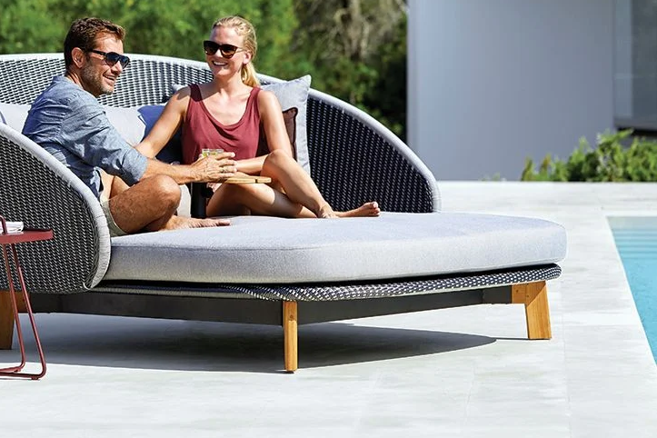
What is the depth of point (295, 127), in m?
12.063
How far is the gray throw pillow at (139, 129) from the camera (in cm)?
1176.5
